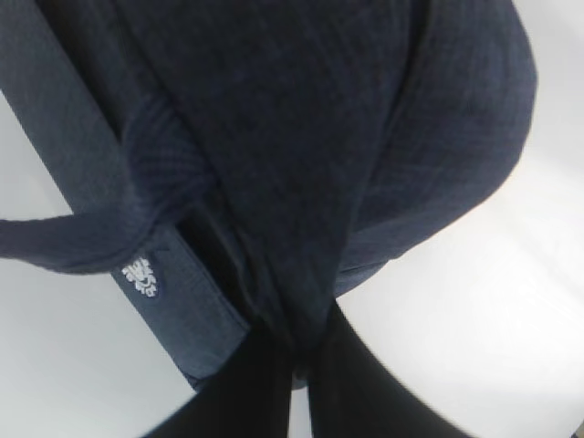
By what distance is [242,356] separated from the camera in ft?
0.28

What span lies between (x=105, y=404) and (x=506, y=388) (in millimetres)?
252

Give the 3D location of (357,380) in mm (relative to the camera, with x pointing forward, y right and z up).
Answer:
(76, 11, -30)

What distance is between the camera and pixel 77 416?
233 mm

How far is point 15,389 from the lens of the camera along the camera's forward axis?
0.748 ft

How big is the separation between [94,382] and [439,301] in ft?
0.70

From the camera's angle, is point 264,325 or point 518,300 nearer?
point 264,325

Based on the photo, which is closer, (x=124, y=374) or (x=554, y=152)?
(x=124, y=374)

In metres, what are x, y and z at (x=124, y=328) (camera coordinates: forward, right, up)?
(0.246, -0.091, -0.067)

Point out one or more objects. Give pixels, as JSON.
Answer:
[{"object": "small white logo", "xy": [140, 276]}, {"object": "handle strap", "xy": [64, 241]}]

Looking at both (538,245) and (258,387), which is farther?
(538,245)

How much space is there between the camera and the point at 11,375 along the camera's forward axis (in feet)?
0.75

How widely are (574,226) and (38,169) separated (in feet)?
1.21

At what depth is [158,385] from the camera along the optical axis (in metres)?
0.25

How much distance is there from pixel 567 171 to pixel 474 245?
106 millimetres

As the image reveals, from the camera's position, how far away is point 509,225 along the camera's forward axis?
328 millimetres

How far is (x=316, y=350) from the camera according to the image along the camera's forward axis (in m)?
0.09

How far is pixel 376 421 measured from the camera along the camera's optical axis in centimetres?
6.5
